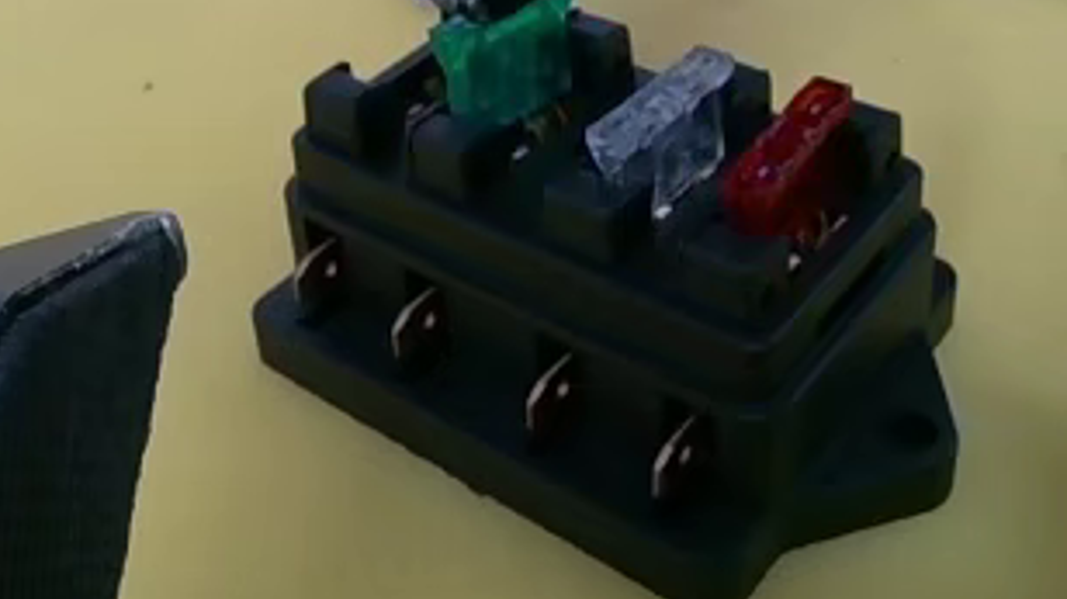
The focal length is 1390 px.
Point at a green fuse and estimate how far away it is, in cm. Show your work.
Location: (507, 57)
Opposite edges: (446, 82), (565, 45)
Size in pixels = sqrt((565 - 446)^2 + (82 - 45)^2) = 125 px
Actual size: about 1.3 cm
Depth = focal length * actual size / size in pixels = 1390 * 1.3 / 125 = 14.5 cm
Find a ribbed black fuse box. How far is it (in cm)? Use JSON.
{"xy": [607, 302], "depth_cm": 13.0}
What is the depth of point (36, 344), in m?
0.075
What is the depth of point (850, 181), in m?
0.134
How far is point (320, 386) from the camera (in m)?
0.155
